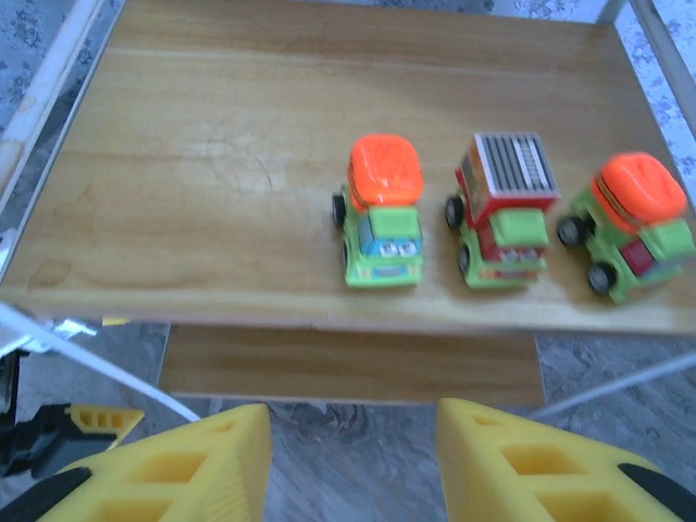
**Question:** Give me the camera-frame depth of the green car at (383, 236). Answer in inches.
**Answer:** 5.7 inches

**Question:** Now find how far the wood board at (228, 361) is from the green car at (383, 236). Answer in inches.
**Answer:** 8.6 inches

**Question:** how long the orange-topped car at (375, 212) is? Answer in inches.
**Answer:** 2.2 inches

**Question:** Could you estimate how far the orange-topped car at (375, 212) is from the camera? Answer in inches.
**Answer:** 5.8 inches

